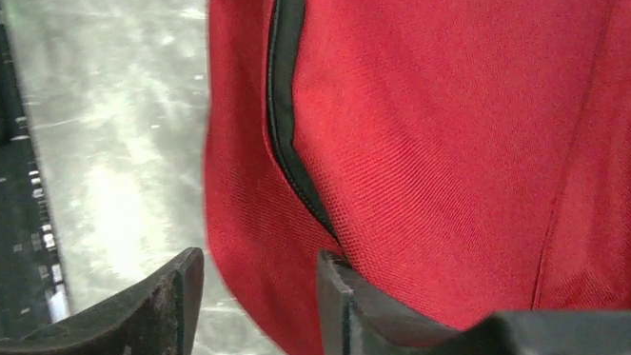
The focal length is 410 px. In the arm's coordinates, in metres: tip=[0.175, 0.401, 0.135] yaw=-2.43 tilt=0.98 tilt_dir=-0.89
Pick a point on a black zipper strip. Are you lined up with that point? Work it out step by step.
Black zipper strip: pixel (289, 2)
Where the gripper would land if lowered vertically: (260, 259)
Offset right in the picture ~ 0.009 m
Offset up in the picture ~ 0.079 m
Picture right, in the arm's axes = (cos(yaw), sin(yaw)) = (cos(-2.43), sin(-2.43)) = (-0.757, -0.653)
Picture up, in the arm's axes = (-sin(yaw), cos(yaw)) = (0.653, -0.757)
Move = offset right * picture right + offset up * picture up = 0.009 * (-0.757, -0.653) + 0.079 * (0.653, -0.757) = (0.045, -0.066) m
Goal = tip + move = (0.175, 0.401) + (0.045, -0.066) = (0.220, 0.335) m
Distance to move = sqrt(0.045**2 + (-0.066)**2) = 0.080 m
Lined up (within 0.02 m)? 0.080 >= 0.02, so no
